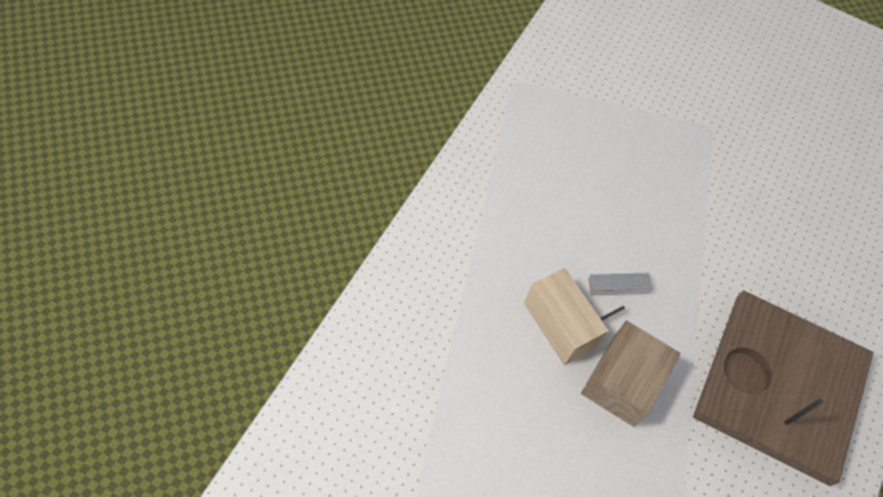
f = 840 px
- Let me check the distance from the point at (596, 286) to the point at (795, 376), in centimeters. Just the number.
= 20.9
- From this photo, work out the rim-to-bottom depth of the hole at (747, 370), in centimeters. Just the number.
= 1.5
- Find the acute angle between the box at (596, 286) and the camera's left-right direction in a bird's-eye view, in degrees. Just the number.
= 4
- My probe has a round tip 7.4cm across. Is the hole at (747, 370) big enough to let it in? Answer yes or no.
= no
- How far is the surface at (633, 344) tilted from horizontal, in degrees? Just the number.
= 0
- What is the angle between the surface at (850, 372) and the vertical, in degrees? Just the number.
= 90
